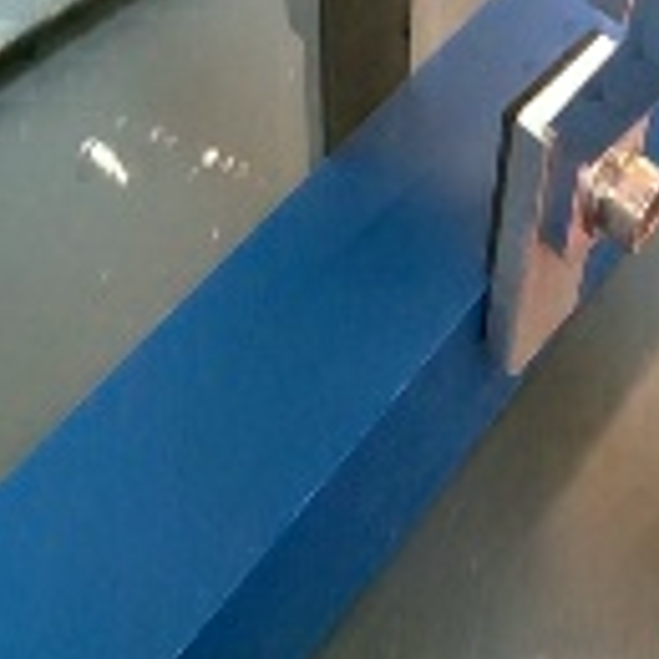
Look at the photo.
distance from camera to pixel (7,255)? 7.9 inches
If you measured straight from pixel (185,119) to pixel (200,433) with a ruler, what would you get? 3.8 inches
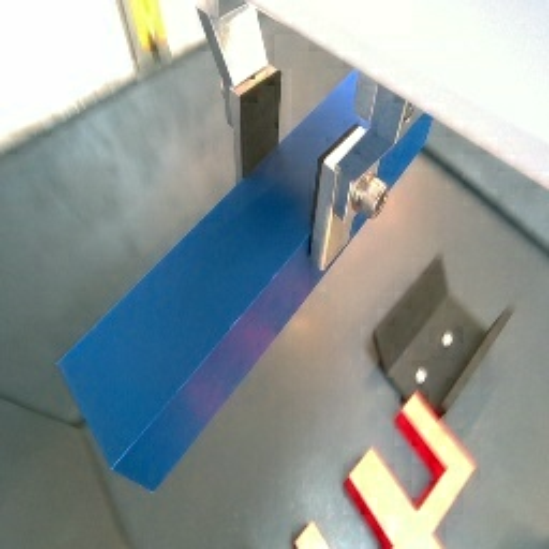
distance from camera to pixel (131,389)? 4.8 inches
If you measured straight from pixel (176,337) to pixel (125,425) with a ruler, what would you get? 1.1 inches
